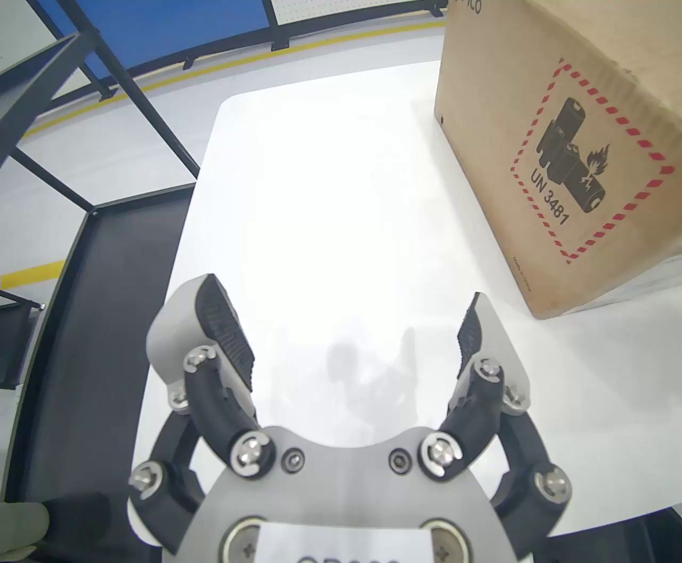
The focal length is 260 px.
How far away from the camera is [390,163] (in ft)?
1.047

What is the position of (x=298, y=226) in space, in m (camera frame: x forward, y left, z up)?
(0.298, 0.059, 0.064)

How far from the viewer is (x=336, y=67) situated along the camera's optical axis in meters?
1.576

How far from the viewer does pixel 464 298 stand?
236 mm

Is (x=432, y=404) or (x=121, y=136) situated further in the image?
(x=121, y=136)

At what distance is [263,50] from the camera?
1.762m

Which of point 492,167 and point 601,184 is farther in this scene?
point 492,167

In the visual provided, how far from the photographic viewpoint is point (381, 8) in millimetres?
1664

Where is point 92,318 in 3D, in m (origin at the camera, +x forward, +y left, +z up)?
(0.489, 0.521, -0.075)

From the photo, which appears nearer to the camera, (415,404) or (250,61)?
(415,404)

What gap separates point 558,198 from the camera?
0.536 feet

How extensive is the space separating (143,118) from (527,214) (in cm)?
229.9

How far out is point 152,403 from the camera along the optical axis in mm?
235

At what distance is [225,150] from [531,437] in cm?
45.5

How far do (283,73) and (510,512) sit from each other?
2.154 metres

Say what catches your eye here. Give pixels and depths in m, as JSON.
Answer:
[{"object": "red-dashed diamond warning label", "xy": [586, 165], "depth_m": 0.135}, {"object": "box", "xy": [554, 160], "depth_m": 0.158}]

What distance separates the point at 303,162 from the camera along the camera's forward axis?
341 mm

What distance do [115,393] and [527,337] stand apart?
2.020ft
